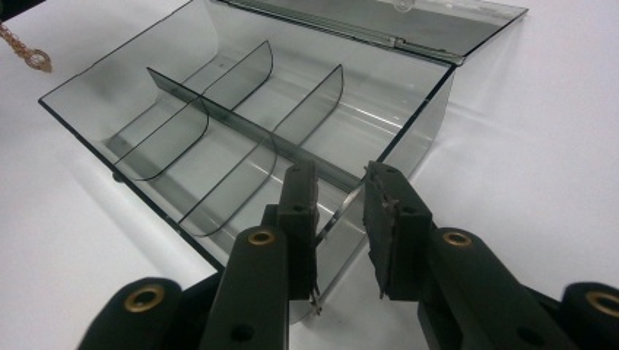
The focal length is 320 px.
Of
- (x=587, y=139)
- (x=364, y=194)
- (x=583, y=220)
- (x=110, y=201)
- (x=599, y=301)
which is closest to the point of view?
(x=599, y=301)

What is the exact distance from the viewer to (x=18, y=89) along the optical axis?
28.0 centimetres

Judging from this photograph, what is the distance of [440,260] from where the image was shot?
0.062 m

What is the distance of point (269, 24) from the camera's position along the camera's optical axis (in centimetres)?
19.2

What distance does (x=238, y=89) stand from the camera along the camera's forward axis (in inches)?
8.14

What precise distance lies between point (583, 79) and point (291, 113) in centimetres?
16.4

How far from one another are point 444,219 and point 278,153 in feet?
0.282

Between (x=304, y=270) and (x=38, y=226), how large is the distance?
18.8 cm

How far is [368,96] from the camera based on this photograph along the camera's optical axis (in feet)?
0.603

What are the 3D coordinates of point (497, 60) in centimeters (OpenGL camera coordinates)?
(11.7, 7.1, -19.6)

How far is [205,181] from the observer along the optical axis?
0.582 ft

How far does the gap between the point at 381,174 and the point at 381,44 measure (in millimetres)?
88

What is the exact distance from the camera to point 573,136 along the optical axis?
156 millimetres

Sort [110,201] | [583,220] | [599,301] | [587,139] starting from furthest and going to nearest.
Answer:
[110,201] → [587,139] → [583,220] → [599,301]

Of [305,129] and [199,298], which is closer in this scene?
[199,298]

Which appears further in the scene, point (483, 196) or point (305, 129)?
point (305, 129)

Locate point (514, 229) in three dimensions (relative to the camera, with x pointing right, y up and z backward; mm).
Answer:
(88, -24, -135)

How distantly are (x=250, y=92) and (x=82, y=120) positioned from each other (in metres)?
0.105

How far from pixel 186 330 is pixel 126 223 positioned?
137 millimetres

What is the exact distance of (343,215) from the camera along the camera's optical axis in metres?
0.090

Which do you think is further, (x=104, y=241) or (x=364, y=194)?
(x=104, y=241)

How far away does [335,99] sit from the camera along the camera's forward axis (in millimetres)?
188

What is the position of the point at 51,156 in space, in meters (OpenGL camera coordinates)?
(-0.178, 0.012, -0.218)
